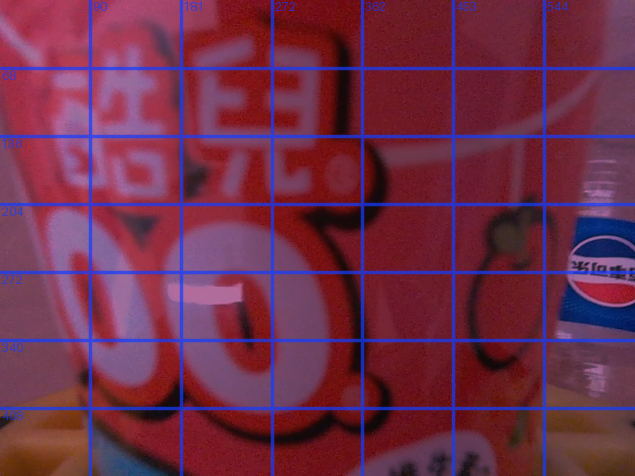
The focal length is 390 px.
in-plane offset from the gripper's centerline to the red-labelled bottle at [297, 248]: left: 0.3 cm and up: 5.1 cm
